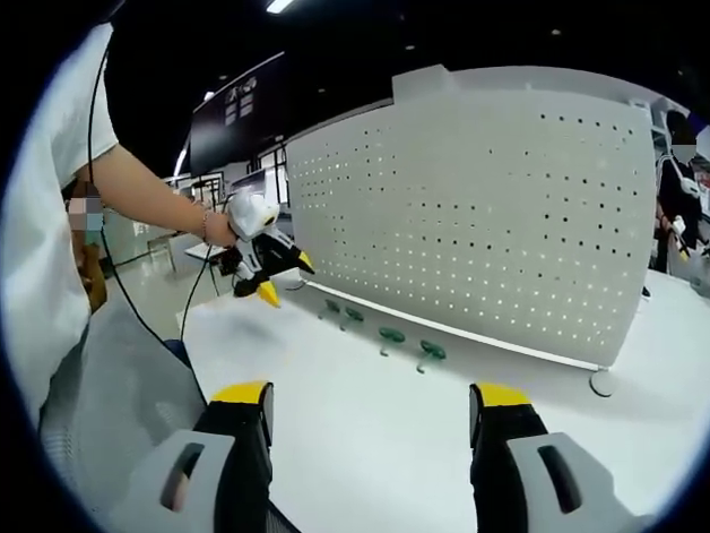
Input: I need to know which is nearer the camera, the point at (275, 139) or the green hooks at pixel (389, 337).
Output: The green hooks at pixel (389, 337).
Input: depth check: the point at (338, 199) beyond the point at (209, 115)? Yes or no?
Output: No.
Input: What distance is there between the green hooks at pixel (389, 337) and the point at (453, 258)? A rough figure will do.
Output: 16 cm.
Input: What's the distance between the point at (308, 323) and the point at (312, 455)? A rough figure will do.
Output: 27 cm.
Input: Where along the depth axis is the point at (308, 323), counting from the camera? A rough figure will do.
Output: 44 cm.
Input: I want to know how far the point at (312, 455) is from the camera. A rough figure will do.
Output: 18 cm.
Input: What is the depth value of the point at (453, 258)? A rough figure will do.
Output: 33 cm.
